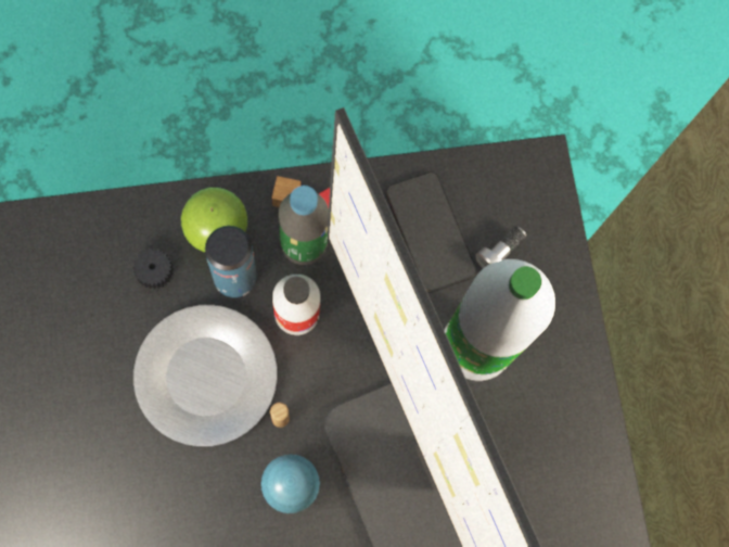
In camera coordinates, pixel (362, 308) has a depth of 1.20 m.
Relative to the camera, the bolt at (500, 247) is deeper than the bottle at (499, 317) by 0.26 m.
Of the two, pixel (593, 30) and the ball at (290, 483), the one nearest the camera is the ball at (290, 483).
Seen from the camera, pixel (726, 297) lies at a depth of 1.44 m.
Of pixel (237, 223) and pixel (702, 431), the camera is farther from pixel (702, 431).
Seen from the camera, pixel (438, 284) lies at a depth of 1.35 m.
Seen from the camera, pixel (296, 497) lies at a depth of 1.22 m.
